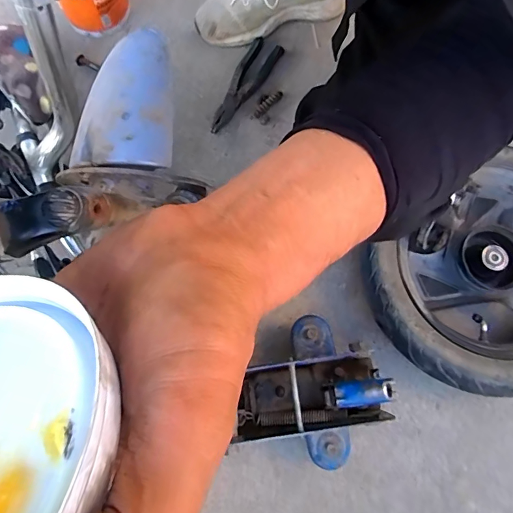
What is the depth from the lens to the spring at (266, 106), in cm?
67.3
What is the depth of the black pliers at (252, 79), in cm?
68.0
